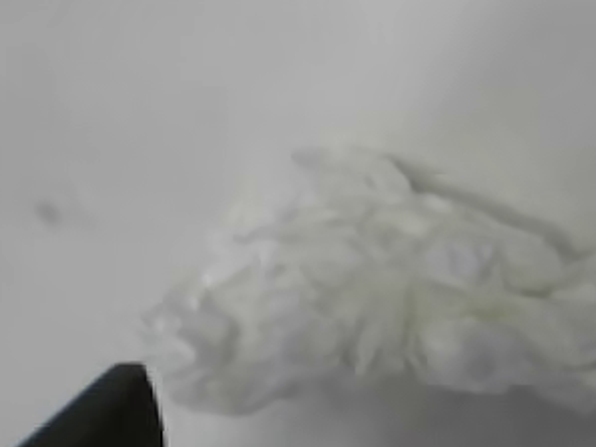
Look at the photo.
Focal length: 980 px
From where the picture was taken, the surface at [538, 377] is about 155 millimeters away.
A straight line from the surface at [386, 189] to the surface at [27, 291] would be 77 millimeters long.
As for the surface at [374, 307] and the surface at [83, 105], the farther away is the surface at [83, 105].
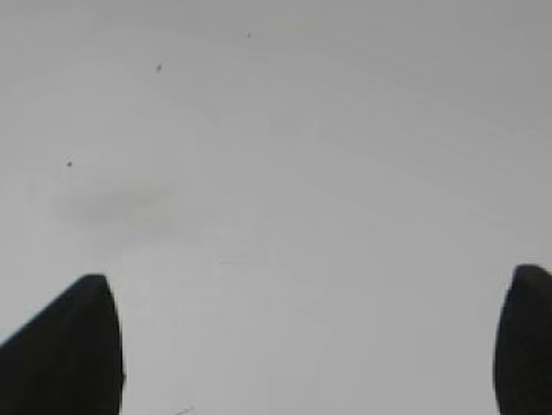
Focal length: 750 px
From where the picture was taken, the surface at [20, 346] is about 97 millimeters away.
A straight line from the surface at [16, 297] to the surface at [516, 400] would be 244 millimeters long.
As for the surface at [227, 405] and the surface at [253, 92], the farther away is the surface at [253, 92].
